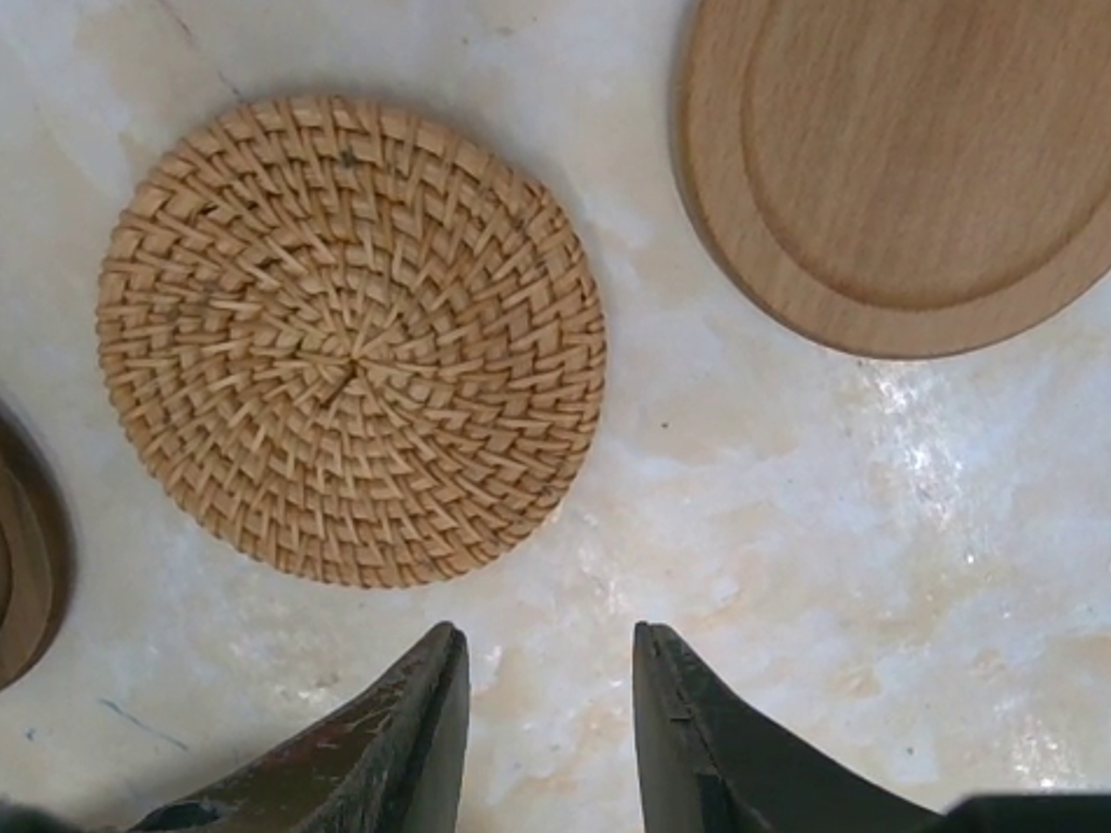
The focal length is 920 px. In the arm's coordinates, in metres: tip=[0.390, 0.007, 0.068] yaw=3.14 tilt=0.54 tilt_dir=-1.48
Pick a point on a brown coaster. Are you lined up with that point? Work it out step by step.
Brown coaster: pixel (930, 143)
Going straight down, the gripper lands at: (567, 536)
Gap right in the picture ≈ 0.064 m
Gap up in the picture ≈ 0.079 m
Picture right, in the arm's axes = (cos(yaw), sin(yaw)) = (cos(3.14), sin(3.14)) = (-1.000, 0.002)
Picture up, in the arm's axes = (-sin(yaw), cos(yaw)) = (-0.002, -1.000)
Move = gap right · picture right + gap up · picture up = 0.064 · (-1.000, 0.002) + 0.079 · (-0.002, -1.000) = (-0.064, -0.079) m
New position = tip + move = (0.390, 0.007) + (-0.064, -0.079) = (0.326, -0.072) m
Distance to move = √((-0.064)² + (-0.079)²) = 0.102 m
Lined up (within 0.02 m)? 0.102 ≥ 0.02, so no
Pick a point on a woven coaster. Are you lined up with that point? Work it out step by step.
Woven coaster: pixel (353, 327)
Going straight down, the gripper lands at: (567, 536)
Gap right in the picture ≈ -0.042 m
Gap up in the picture ≈ 0.045 m
Picture right, in the arm's axes = (cos(yaw), sin(yaw)) = (cos(3.14), sin(3.14)) = (-1.000, 0.002)
Picture up, in the arm's axes = (-sin(yaw), cos(yaw)) = (-0.002, -1.000)
Move = gap right · picture right + gap up · picture up = -0.042 · (-1.000, 0.002) + 0.045 · (-0.002, -1.000) = (0.042, -0.045) m
New position = tip + move = (0.390, 0.007) + (0.042, -0.045) = (0.432, -0.038) m
Distance to move = √(0.042² + (-0.045)²) = 0.062 m
Lined up (within 0.02 m)? 0.062 ≥ 0.02, so no
